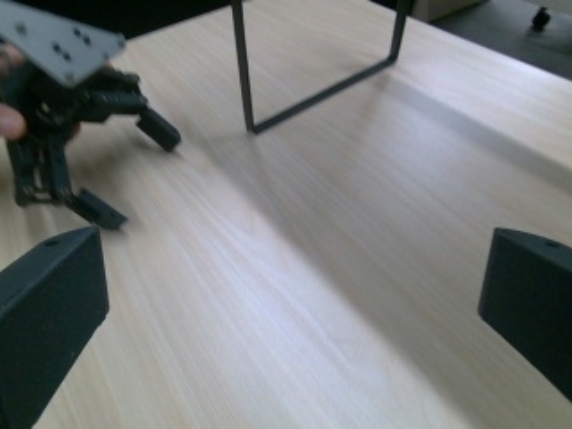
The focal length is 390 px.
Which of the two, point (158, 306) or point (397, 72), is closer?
point (158, 306)

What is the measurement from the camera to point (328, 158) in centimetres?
33.2

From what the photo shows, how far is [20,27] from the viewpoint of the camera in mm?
223

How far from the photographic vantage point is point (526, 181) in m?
0.31

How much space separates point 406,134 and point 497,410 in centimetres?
22.5

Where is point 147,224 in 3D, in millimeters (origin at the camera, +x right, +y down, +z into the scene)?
(-104, 7, 284)

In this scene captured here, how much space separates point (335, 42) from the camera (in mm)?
472

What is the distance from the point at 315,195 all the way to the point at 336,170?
0.03m

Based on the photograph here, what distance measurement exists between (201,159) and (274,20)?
0.936 feet

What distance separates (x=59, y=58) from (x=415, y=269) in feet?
0.86

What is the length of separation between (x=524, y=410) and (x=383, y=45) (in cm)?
39.3

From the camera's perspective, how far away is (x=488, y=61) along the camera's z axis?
1.422 feet

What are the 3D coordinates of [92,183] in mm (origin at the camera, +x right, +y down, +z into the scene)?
(-162, -26, 312)

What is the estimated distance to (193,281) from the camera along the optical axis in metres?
0.25

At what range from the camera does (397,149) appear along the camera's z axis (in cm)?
33.8

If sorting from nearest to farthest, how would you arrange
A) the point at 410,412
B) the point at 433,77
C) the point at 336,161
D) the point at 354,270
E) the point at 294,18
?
the point at 410,412 → the point at 354,270 → the point at 336,161 → the point at 433,77 → the point at 294,18

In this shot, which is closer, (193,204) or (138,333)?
(138,333)

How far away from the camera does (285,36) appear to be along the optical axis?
1.583 ft

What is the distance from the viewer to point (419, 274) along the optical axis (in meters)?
0.26

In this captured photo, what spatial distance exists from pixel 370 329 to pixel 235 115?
0.783 feet

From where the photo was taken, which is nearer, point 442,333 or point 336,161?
point 442,333

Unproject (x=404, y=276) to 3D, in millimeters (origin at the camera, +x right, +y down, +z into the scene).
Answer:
(76, 40, 256)

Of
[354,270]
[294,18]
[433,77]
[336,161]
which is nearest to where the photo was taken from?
[354,270]
